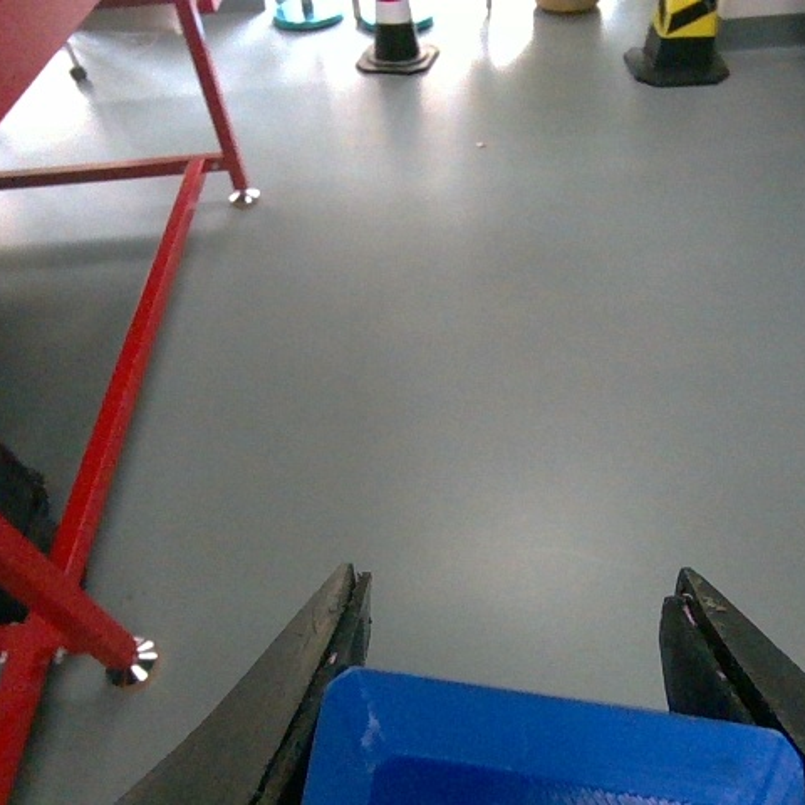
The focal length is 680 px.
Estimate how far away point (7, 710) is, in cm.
87.6
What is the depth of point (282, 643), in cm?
8.3
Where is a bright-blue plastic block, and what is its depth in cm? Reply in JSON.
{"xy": [401, 738], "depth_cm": 6.2}
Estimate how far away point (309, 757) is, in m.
0.058
